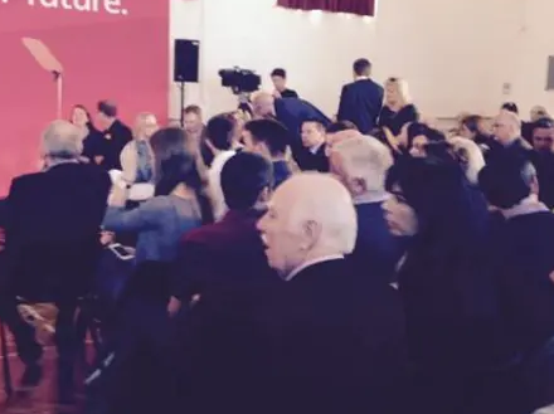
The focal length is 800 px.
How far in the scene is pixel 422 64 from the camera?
12.3 metres

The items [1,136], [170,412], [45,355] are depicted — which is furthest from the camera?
[1,136]

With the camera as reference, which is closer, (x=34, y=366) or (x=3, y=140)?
(x=34, y=366)

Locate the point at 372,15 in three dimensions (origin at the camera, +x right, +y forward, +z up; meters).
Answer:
(1.40, 11.65, 2.82)

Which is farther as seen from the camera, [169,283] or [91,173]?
[91,173]

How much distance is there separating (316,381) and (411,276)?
0.80m

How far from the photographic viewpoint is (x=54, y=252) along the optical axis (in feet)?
11.5

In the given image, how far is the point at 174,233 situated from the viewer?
3.31 meters

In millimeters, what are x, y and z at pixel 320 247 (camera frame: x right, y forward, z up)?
(102, 1885, -95)

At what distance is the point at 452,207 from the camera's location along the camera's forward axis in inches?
99.3

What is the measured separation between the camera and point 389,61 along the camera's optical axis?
472 inches

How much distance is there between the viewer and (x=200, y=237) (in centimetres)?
257

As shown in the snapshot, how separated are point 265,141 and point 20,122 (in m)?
4.45

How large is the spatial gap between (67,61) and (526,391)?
21.9 ft

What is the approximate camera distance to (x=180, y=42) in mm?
9434

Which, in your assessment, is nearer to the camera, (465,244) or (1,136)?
(465,244)

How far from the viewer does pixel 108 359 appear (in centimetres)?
238

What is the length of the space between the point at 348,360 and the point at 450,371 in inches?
28.6

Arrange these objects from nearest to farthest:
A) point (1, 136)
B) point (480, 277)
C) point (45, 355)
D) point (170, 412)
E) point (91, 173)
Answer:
point (170, 412)
point (480, 277)
point (91, 173)
point (45, 355)
point (1, 136)

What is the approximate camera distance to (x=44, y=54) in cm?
783

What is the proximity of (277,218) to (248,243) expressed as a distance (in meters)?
0.58

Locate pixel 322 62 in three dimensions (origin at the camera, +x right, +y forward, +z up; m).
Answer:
(0.66, 11.32, 2.07)

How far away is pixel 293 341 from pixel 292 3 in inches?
379
